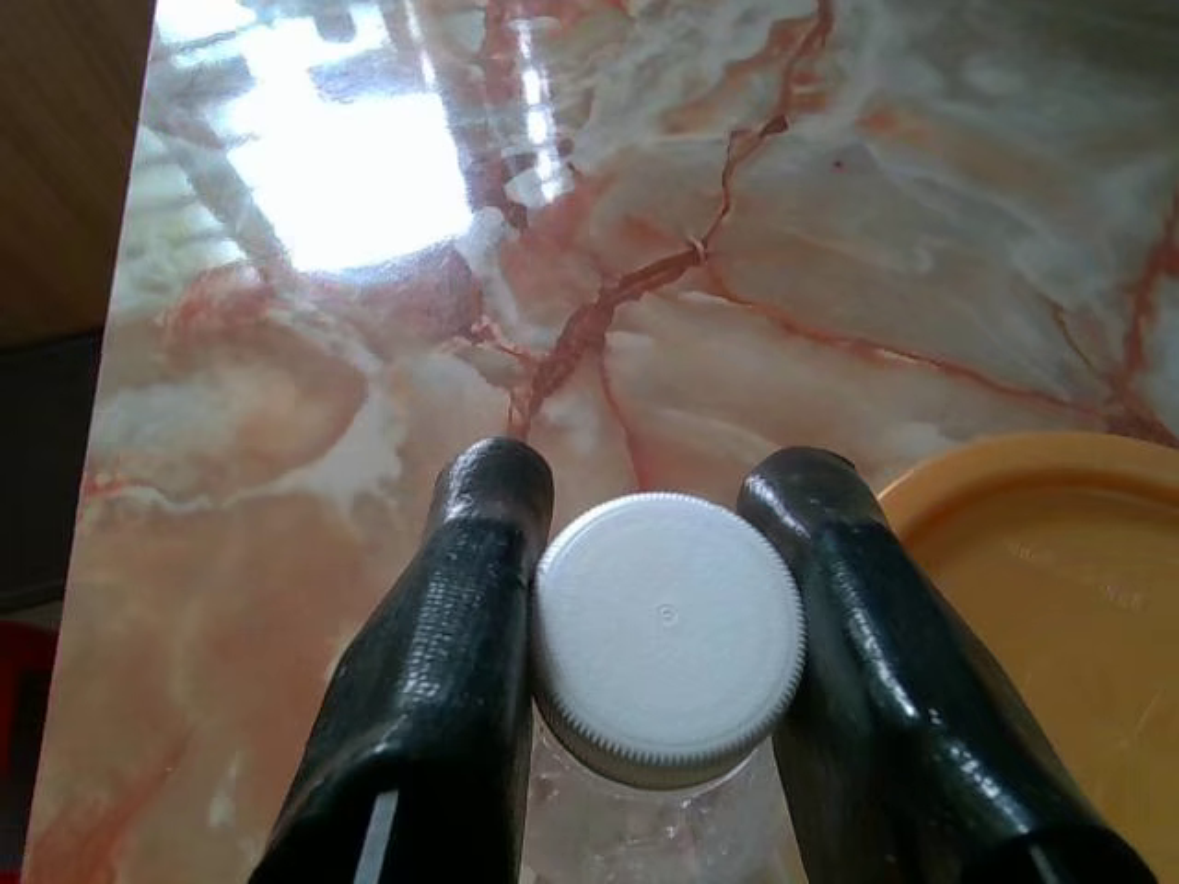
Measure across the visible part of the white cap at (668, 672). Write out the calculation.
Physical size: about 3.1 cm
Edge pixels: (668, 494), (668, 790)
Size in the image = 790 - 494 = 296 px
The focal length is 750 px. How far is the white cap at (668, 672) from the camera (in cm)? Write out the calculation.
Distance from the camera = focal length * physical size / size in the image = 750 * 3.1 / 296 = 7.9 cm
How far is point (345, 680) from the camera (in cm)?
6.5
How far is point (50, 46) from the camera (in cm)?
82.9
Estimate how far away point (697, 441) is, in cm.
23.0
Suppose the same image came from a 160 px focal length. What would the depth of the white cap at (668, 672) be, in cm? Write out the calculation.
Distance from the camera = focal length * physical size / size in the image = 160 * 3.1 / 296 = 1.7 cm
